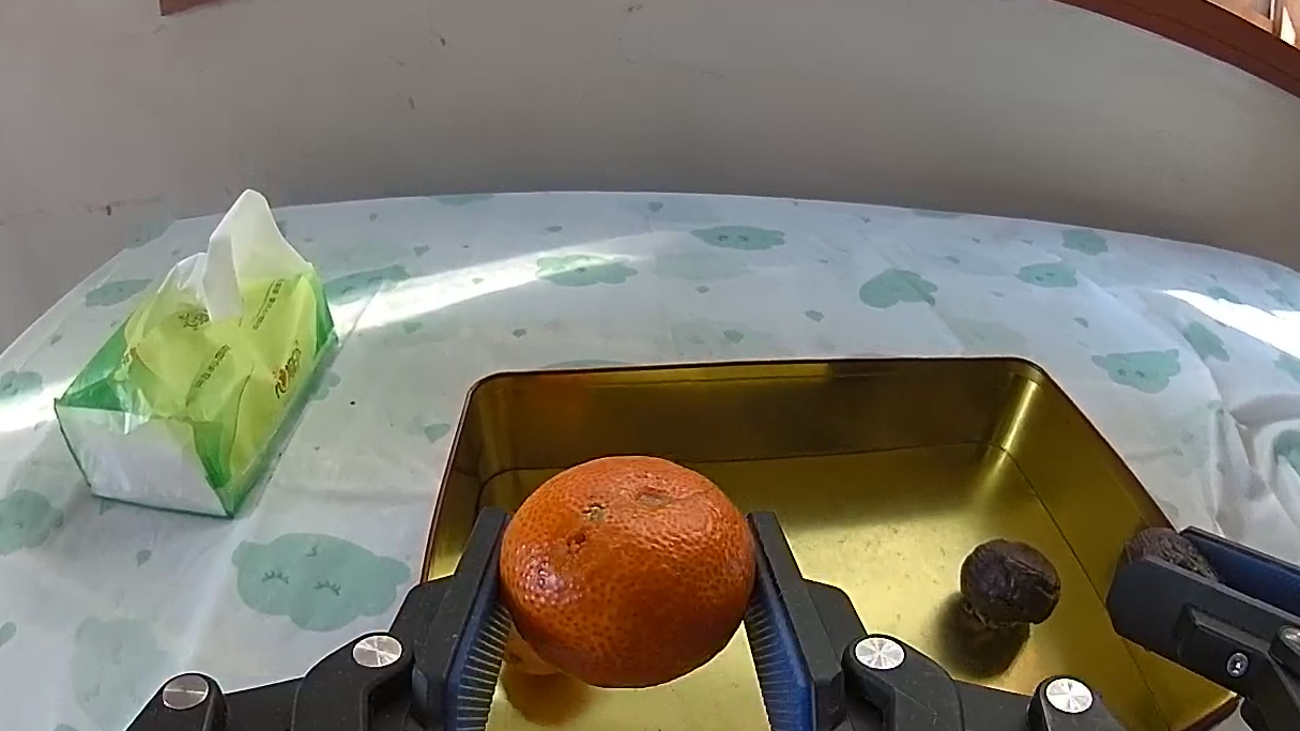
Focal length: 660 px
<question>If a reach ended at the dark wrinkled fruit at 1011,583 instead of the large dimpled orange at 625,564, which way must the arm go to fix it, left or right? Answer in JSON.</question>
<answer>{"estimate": "left"}</answer>
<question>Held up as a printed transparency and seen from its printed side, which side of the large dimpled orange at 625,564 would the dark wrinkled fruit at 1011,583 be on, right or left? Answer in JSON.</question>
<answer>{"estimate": "right"}</answer>
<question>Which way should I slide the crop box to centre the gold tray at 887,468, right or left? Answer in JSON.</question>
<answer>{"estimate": "right"}</answer>
